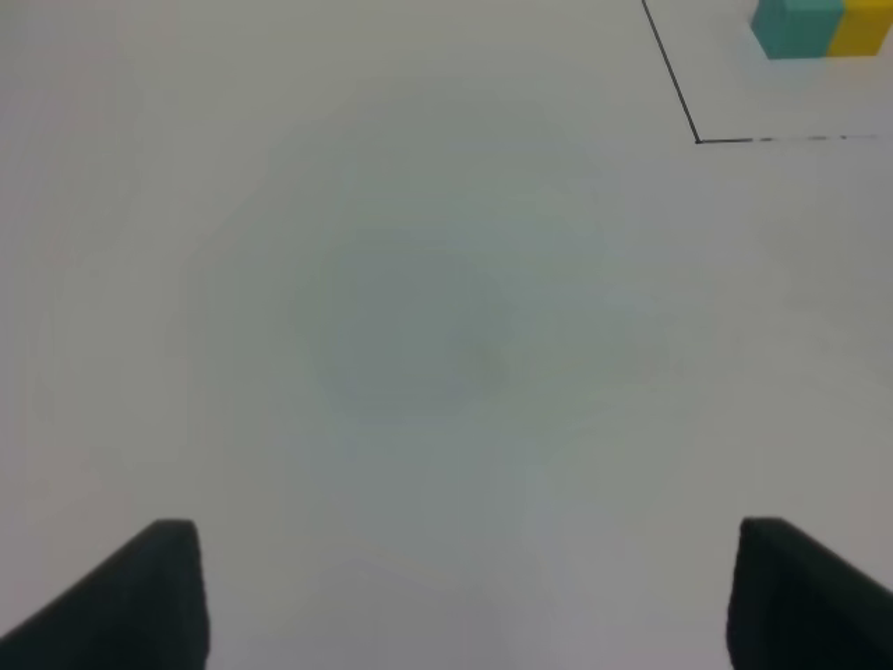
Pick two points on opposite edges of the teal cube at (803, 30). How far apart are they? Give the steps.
Actual size ≈ 5.5 cm
Endpoints: (752, 30), (836, 30)
Apparent size = 836 - 752 = 84 px
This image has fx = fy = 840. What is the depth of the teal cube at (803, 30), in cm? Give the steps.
Depth = focal length · actual size / apparent size = 840 · 5.5 / 84 = 55.0 cm
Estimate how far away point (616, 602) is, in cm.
35.3
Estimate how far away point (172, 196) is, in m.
0.483
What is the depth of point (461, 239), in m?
0.473
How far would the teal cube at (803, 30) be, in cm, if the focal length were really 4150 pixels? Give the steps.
Depth = focal length · actual size / apparent size = 4150 · 5.5 / 84 = 271.7 cm
